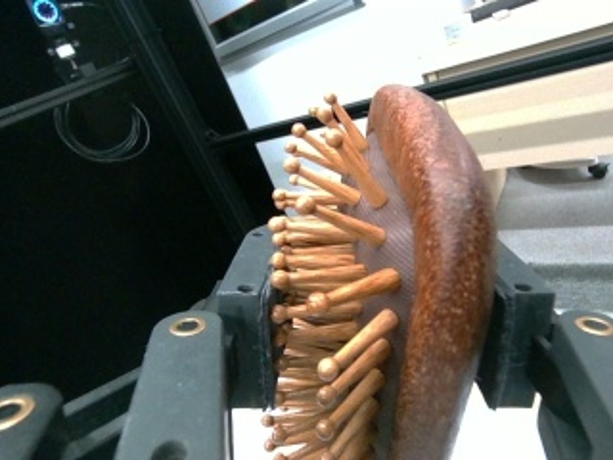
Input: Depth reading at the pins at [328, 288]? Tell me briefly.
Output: Estimated at 87 millimeters.
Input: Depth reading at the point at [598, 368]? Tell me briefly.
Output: Estimated at 60 millimeters.
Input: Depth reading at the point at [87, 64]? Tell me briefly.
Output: Estimated at 1238 millimeters.
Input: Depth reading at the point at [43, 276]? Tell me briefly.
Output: Estimated at 1205 millimeters.
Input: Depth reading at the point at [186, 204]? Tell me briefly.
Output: Estimated at 1492 millimeters.
